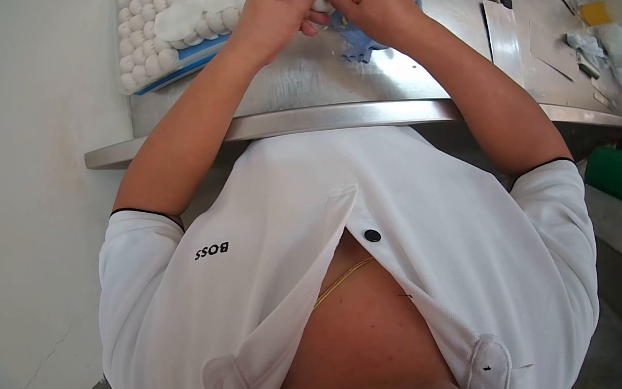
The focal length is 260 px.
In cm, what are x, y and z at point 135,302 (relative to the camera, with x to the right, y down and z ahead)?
(-14.1, 9.1, 15.9)

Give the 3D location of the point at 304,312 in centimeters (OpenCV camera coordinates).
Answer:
(-0.3, 6.4, 12.8)

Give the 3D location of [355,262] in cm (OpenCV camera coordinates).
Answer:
(3.0, 4.6, 16.7)

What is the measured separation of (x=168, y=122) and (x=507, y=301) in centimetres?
33.2

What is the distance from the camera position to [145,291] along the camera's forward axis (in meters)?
0.166

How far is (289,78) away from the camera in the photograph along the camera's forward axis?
41.5 cm

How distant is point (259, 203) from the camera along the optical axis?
20.9cm

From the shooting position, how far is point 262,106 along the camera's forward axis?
1.423ft

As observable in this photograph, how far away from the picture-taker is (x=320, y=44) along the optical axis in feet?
1.291

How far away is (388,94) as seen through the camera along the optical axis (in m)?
0.413

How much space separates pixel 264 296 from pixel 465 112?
0.269 meters

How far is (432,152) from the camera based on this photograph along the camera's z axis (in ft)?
0.803

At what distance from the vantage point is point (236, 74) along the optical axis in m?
0.223

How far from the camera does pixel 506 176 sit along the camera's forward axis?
0.235m
